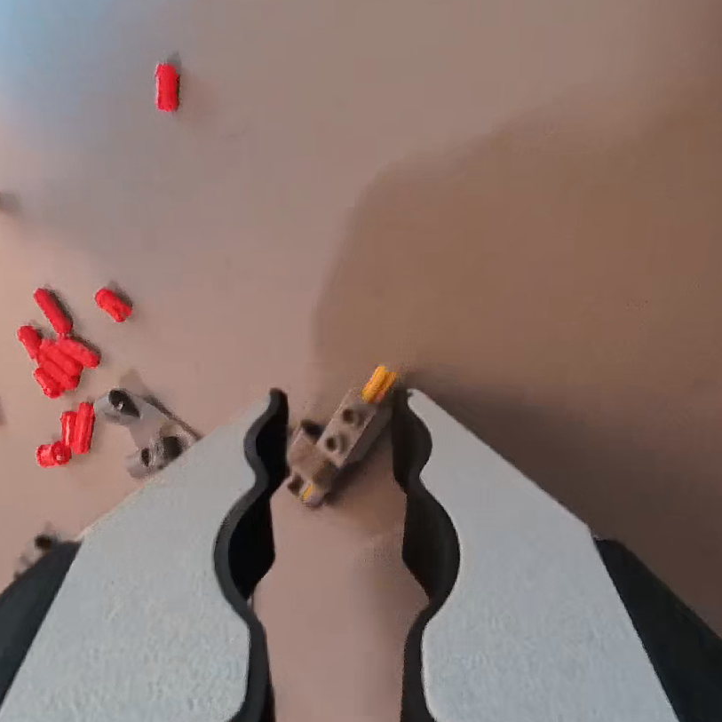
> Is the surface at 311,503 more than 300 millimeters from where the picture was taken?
Nope.
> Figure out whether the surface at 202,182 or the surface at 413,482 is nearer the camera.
The surface at 413,482.
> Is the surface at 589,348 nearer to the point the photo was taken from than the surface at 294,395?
Yep.
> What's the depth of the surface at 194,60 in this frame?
~189 millimeters.
